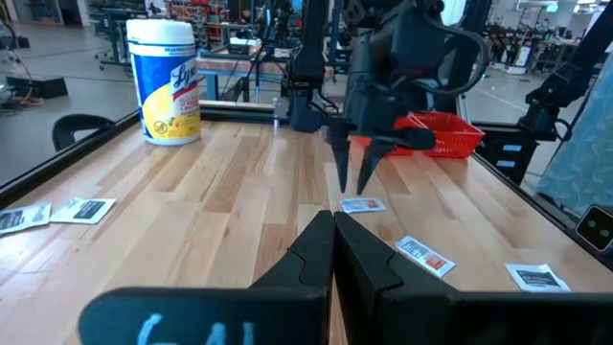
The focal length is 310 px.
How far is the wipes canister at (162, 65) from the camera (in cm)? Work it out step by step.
True size: about 21.0 cm
Endpoints: (159, 20), (168, 144)
Apparent size = sqrt((168 - 159)^2 + (144 - 20)^2) = 124 px
Depth = focal length * true size / apparent size = 310 * 21.0 / 124 = 52.5 cm
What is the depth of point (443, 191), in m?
0.499
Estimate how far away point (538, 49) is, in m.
4.091
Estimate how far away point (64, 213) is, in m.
0.381
